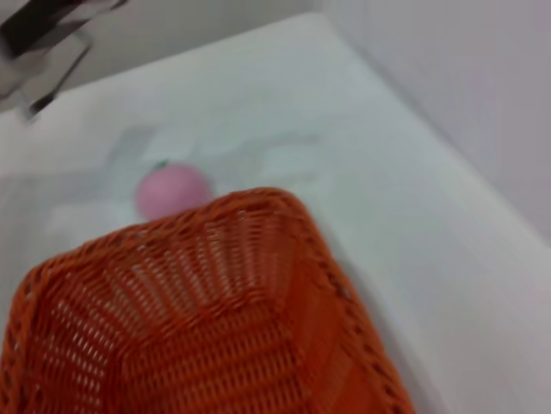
Of the pair point (177, 323) and point (12, 44), the one farther out is point (177, 323).
The distance between the lens and point (3, 58) is 39 cm.
The range from the camera to point (118, 354) is 44 cm.
